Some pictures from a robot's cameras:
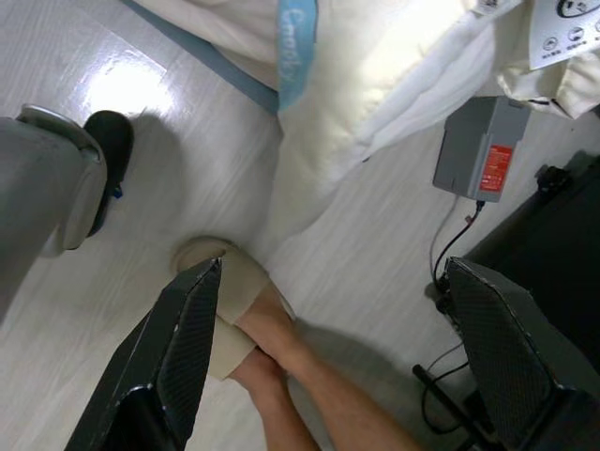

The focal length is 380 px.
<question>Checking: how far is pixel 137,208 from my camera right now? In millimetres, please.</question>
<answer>599 mm</answer>
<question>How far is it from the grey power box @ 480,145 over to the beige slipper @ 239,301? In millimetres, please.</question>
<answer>502 mm</answer>
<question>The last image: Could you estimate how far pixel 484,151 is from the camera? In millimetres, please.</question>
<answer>669 mm</answer>
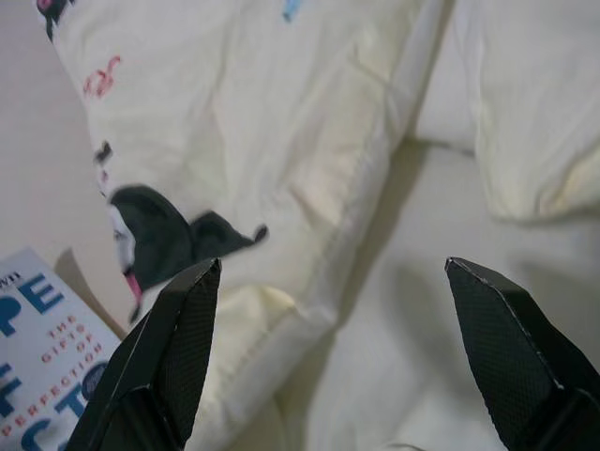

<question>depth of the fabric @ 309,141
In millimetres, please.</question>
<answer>201 mm</answer>
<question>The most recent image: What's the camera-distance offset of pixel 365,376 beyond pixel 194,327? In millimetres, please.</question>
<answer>108 mm</answer>
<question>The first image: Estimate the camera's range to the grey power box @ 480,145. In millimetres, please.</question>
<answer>675 mm</answer>
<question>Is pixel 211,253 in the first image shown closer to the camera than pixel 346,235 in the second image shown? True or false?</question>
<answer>false</answer>
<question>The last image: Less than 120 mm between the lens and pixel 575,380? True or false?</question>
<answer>true</answer>
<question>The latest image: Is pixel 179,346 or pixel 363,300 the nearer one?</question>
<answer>pixel 179,346</answer>
